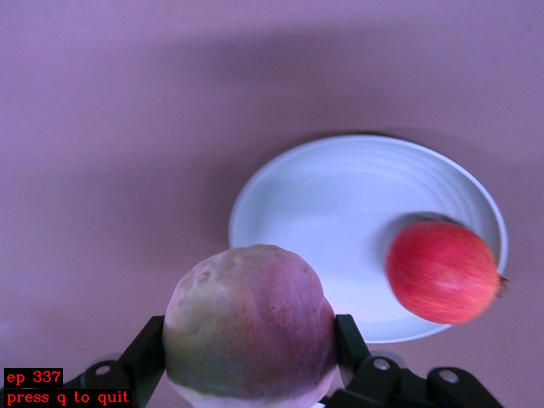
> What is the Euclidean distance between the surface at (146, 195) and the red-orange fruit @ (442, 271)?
27.3 cm
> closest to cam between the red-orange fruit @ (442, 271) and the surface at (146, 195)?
The red-orange fruit @ (442, 271)
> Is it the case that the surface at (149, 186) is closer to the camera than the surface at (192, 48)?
No
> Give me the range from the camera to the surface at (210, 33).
23.5 cm
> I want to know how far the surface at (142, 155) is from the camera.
30.7 cm
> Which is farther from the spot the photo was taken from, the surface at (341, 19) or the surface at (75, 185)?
The surface at (75, 185)
